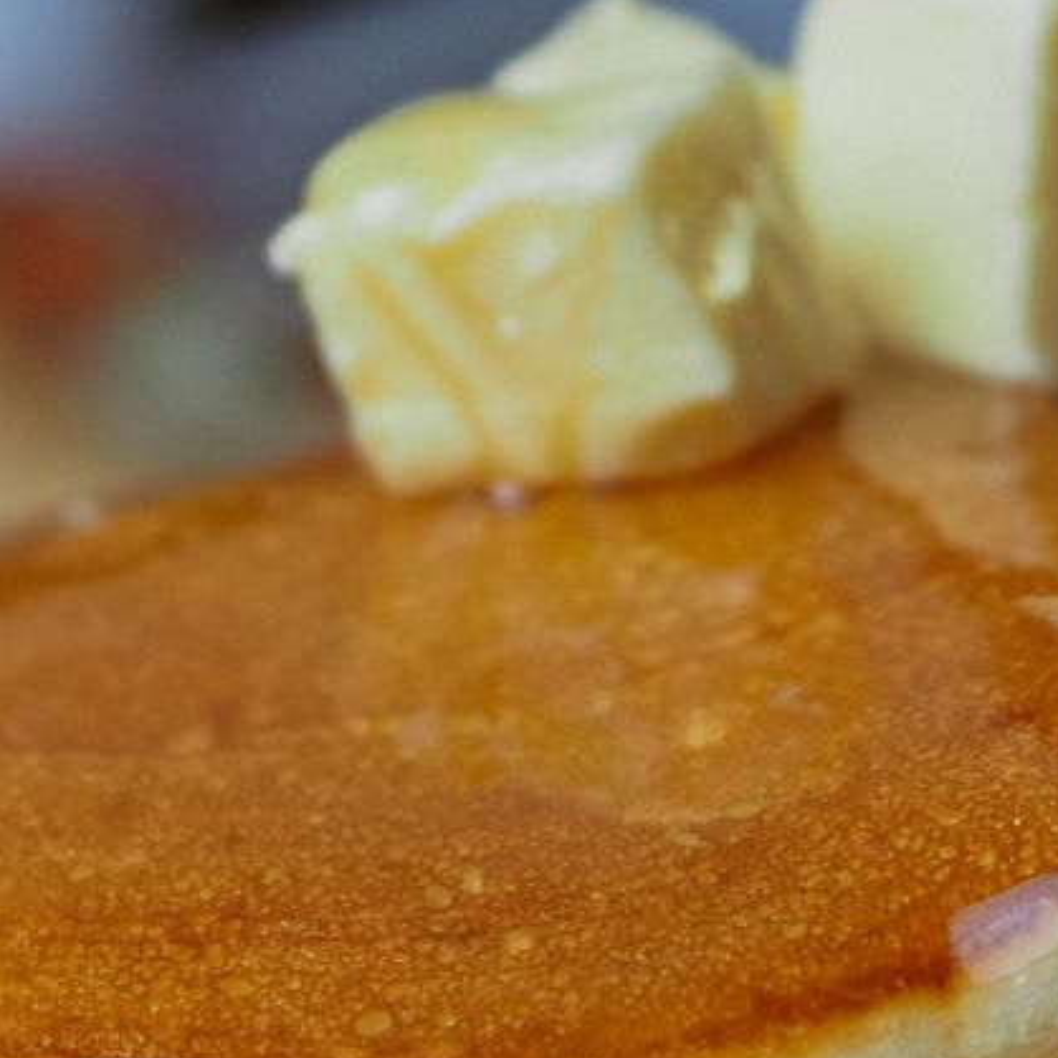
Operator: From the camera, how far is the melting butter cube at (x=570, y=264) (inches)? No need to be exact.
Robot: About 7 in
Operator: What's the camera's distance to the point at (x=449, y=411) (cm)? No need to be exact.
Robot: About 19 cm
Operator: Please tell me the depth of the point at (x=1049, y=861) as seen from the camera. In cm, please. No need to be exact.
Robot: About 16 cm
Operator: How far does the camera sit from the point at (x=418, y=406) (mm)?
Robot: About 194 mm
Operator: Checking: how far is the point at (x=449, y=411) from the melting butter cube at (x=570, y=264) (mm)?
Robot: About 10 mm
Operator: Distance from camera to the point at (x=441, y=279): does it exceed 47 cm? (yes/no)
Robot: No
